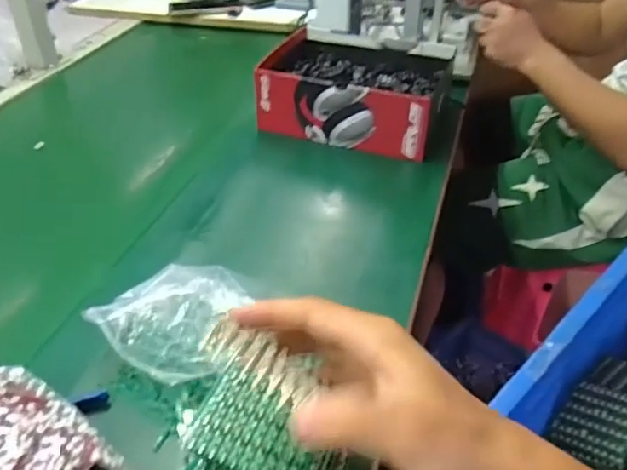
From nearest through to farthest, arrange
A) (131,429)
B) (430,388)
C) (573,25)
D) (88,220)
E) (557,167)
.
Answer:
(430,388) → (131,429) → (88,220) → (557,167) → (573,25)

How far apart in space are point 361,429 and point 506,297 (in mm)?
1075

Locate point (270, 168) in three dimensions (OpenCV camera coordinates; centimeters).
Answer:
(-5.7, -8.9, 76.1)

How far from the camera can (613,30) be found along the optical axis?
1.097 m

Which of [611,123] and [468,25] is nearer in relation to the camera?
[611,123]

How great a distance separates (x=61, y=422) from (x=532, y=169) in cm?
89.0

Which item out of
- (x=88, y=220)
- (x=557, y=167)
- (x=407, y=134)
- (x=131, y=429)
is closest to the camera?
(x=131, y=429)

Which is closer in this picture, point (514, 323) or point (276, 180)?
point (276, 180)

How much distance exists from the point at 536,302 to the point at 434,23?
0.590m

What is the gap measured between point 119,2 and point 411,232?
994 millimetres

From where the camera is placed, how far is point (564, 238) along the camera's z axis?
1.006 m

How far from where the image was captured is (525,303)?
3.924 ft

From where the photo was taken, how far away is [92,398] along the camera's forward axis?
0.452 meters

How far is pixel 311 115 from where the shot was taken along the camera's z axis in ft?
2.546

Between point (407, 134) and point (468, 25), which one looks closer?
point (407, 134)

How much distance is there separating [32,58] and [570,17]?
3.364 ft

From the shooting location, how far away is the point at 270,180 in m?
0.745

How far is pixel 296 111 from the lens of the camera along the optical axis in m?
0.783

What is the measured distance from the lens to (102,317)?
0.484 meters

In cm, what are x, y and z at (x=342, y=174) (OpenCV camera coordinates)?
(3.8, -8.1, 75.6)

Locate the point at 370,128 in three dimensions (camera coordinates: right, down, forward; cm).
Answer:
(7.5, -14.2, 75.8)

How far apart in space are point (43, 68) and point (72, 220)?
29.1 centimetres

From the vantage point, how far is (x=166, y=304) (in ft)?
1.725
